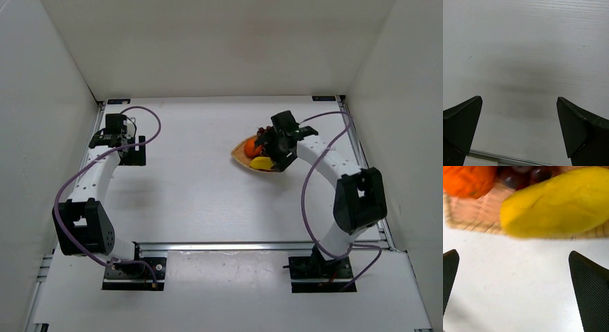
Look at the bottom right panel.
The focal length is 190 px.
- In this wrist-cam shot, is the orange ball at pixel (458, 169) on the left or the right side of the fingers? Reply in plain English.
- For the orange ball at pixel (458, 169), it's left.
- Does the hand's line of travel pass the yellow banana at pixel (562, 202) at a distance of 3.3 cm or less? Write 1 for yes and 0 for no.
- 0
- would 3.6 cm of forward travel leave the gripper short of the orange ball at pixel (458, 169)
Write 1 for yes and 0 for no.
- 1
- How far ahead along the tool axis is the yellow banana at pixel (562, 202) from the TCP? Reply in plain English.
- Roughly 3.2 cm ahead of the tips.
